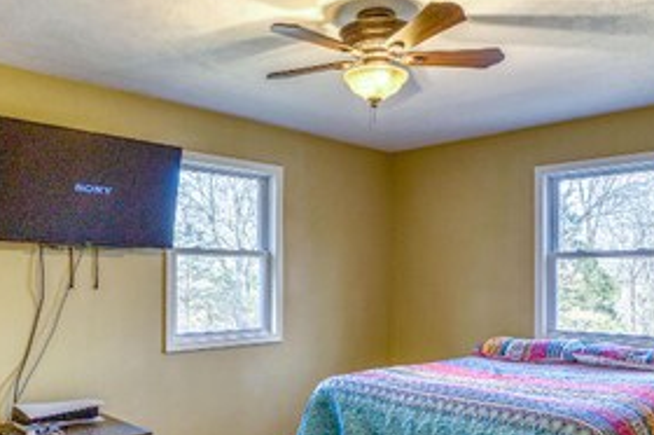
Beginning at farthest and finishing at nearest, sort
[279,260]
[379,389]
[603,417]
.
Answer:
[279,260] → [379,389] → [603,417]

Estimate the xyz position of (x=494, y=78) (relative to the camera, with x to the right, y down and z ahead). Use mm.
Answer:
(881, -731, 3740)

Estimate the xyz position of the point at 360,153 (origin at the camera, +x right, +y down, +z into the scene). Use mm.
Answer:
(251, -498, 5460)

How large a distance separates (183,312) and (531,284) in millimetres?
2437

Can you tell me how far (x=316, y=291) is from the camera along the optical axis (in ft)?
16.3

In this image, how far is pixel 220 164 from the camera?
437 cm

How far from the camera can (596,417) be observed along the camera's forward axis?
8.75 ft

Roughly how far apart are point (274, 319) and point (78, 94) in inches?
78.3

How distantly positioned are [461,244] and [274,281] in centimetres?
152

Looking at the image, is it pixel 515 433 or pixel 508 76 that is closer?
pixel 515 433

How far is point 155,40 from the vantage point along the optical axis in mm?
3098

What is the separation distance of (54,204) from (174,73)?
94cm

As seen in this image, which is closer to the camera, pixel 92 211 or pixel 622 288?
pixel 92 211

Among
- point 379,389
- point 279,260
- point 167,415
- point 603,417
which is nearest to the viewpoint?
point 603,417

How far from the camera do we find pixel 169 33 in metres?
3.02

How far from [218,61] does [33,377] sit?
192 centimetres

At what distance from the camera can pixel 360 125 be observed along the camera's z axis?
4764 mm

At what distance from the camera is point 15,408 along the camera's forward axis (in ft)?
10.3

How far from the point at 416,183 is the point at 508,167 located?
0.81m

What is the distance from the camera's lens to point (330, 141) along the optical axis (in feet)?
17.0

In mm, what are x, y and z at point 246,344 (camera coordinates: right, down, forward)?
(-562, 878, 4436)

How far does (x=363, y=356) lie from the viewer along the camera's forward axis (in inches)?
210
